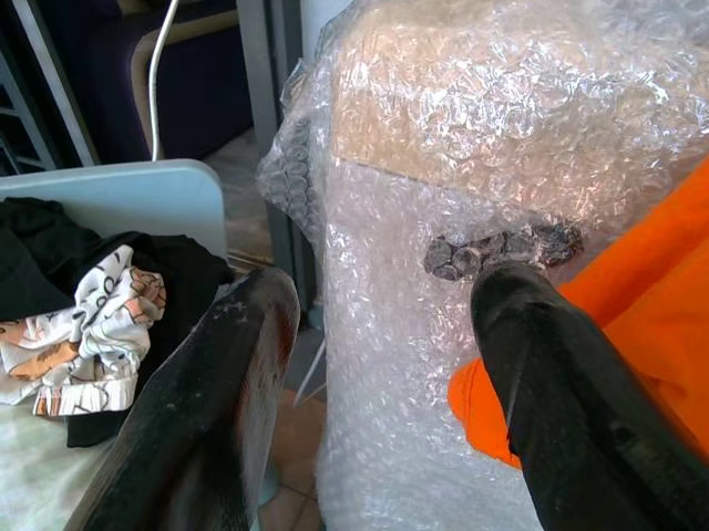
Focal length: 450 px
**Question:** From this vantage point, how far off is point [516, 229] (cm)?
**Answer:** ~15.8cm.

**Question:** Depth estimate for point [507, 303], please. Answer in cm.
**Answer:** ~8.7cm.

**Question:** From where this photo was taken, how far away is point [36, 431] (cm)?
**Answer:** ~28.7cm.

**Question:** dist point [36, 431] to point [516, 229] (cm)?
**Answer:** ~32.1cm.

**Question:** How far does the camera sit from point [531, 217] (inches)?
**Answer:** ~6.1in.

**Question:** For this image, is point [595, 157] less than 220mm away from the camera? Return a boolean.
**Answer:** True

